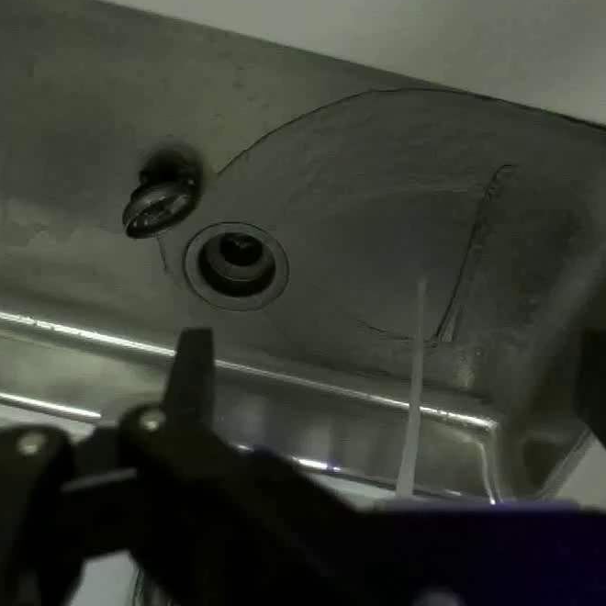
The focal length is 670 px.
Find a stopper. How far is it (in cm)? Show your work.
Location: (161, 208)
Edges: (149, 237), (185, 146)
Size in the image = √((185 - 149)² + (237 - 146)²) = 98 px
True size ≈ 10.0 cm
Distance = focal length · true size / size in the image = 670 · 10.0 / 98 = 68.4 cm
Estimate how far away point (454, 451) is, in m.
0.763
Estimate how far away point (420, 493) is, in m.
0.716
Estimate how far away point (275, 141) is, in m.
0.649
